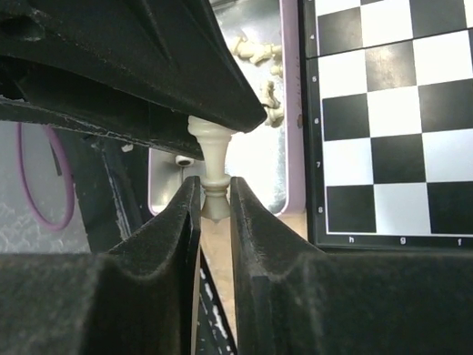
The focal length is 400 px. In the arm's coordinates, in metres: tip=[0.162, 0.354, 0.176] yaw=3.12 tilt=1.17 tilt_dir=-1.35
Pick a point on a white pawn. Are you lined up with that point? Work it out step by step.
White pawn: at (214, 136)
Where the gripper would land if lowered straight down: (322, 203)
Error right in the picture ≈ 0.007 m (measured in the arm's xy plane; from this camera angle, the point appears left of the landing spot)
Error up in the picture ≈ 0.014 m
Picture right, in the arm's axes = (cos(yaw), sin(yaw)) = (cos(3.12), sin(3.12)) = (-1.000, 0.022)
Picture up, in the arm's axes = (-sin(yaw), cos(yaw)) = (-0.022, -1.000)
Move = error right × picture right + error up × picture up = 0.007 × (-1.000, 0.022) + 0.014 × (-0.022, -1.000) = (-0.007, -0.014) m
Target = tip + move = (0.162, 0.354) + (-0.007, -0.014) = (0.155, 0.340) m
Distance to move = √((-0.007)² + (-0.014)²) = 0.016 m
Lined up (within 0.02 m)? 0.016 < 0.02, so yes
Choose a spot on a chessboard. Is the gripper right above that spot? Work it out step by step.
Chessboard: at (449, 27)
Where the gripper would land if lowered straight down: (322, 203)
Error right in the picture ≈ 0.090 m
Error up in the picture ≈ 0.108 m
Picture right, in the arm's axes = (cos(yaw), sin(yaw)) = (cos(3.12), sin(3.12)) = (-1.000, 0.022)
Picture up, in the arm's axes = (-sin(yaw), cos(yaw)) = (-0.022, -1.000)
Move = error right × picture right + error up × picture up = 0.090 × (-1.000, 0.022) + 0.108 × (-0.022, -1.000) = (-0.092, -0.106) m
Target = tip + move = (0.162, 0.354) + (-0.092, -0.106) = (0.070, 0.248) m
Distance to move = √((-0.092)² + (-0.106)²) = 0.140 m
Lined up (within 0.02 m)? 0.140 ≥ 0.02, so no
